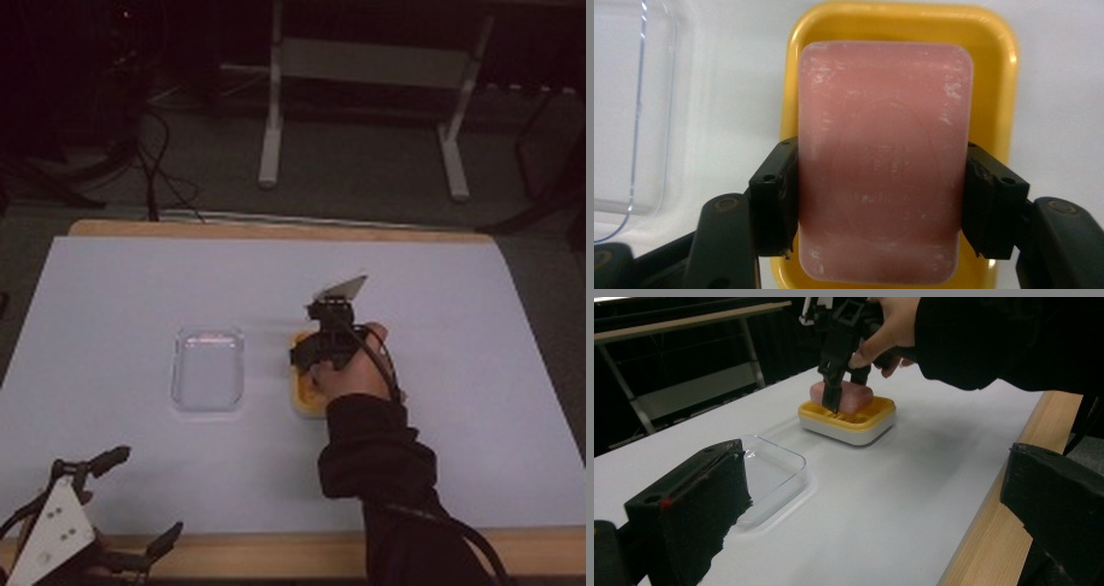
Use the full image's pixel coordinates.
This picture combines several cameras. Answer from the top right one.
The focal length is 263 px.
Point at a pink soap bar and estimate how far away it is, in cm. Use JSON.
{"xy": [883, 163], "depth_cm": 6.6}
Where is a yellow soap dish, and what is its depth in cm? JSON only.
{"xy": [907, 24], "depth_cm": 11.0}
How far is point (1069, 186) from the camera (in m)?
0.138
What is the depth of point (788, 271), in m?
0.111
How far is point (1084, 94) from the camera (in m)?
0.136
